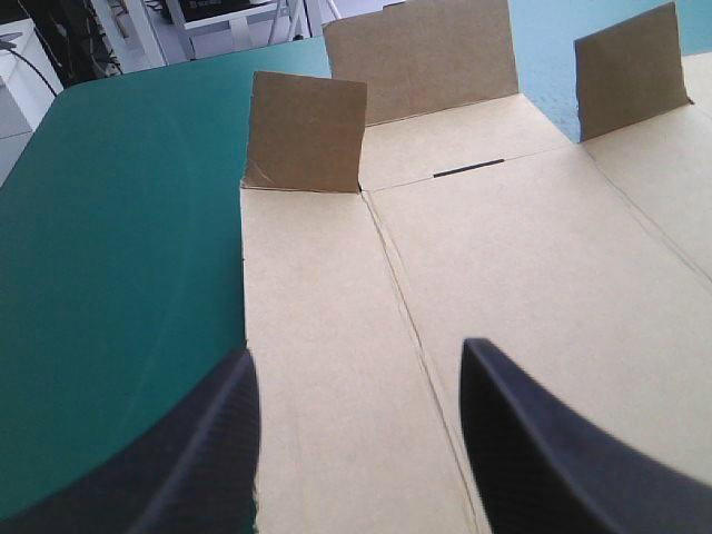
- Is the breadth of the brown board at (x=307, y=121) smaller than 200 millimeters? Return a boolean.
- true
